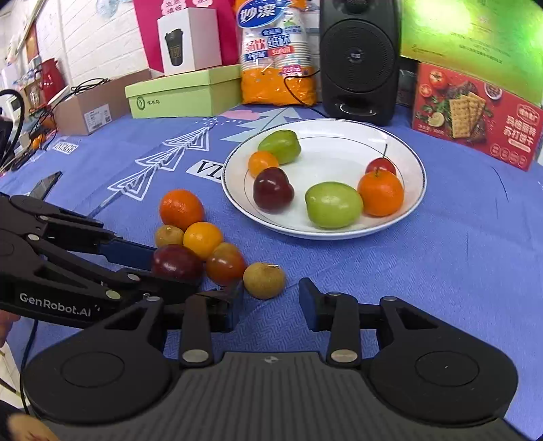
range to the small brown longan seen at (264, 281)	14 cm
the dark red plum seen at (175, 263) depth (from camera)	15 cm
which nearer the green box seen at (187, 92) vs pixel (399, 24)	pixel (399, 24)
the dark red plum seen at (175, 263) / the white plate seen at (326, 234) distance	10 cm
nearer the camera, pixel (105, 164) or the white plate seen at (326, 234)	the white plate seen at (326, 234)
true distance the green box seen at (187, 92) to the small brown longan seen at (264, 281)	42 cm
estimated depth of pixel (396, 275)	16 cm
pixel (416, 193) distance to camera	19 cm
